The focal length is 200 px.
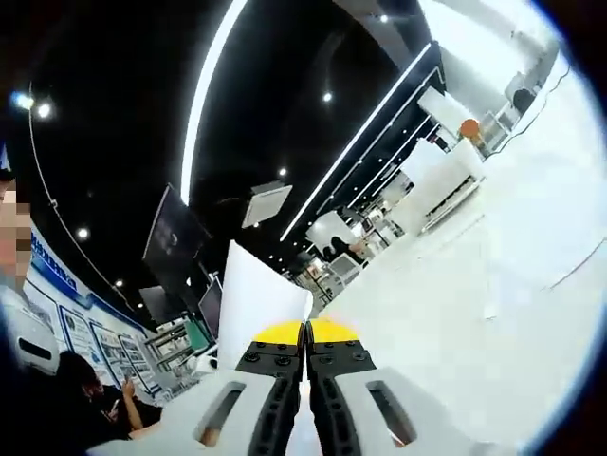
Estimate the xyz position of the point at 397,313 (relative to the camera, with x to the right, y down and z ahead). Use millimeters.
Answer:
(151, 133, 279)

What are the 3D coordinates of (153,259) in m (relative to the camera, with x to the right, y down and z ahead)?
(-0.891, 0.172, 0.922)

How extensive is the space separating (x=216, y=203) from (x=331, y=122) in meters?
2.53

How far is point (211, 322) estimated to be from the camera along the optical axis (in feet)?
2.89

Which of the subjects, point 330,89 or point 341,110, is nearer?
point 330,89

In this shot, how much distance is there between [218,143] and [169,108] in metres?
0.91

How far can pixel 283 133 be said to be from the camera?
2895 mm

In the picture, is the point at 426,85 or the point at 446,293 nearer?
the point at 446,293

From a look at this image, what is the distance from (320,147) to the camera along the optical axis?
3.73 metres

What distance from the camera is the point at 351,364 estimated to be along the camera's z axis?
6.6cm

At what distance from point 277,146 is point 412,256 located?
3023 mm

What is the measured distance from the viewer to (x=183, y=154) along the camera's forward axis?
65.72 inches

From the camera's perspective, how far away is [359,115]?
3555 millimetres

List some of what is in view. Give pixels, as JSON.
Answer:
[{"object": "papers", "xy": [254, 296]}, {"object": "table", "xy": [474, 313]}]

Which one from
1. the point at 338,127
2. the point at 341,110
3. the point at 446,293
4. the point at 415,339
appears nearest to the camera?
the point at 415,339

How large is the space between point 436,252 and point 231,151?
2822mm

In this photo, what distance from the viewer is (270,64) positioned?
1.76 metres

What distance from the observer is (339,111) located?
3158mm
